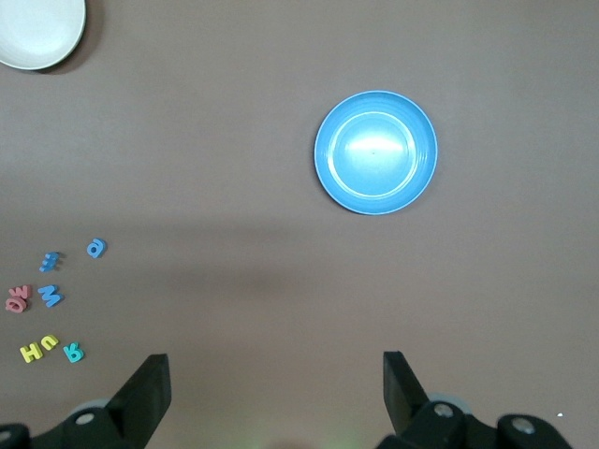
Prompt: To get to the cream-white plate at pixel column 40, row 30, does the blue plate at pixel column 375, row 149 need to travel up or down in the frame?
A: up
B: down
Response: A

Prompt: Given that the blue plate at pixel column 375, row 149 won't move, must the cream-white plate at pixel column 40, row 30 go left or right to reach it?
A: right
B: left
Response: A

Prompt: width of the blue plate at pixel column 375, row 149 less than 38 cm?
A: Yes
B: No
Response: A

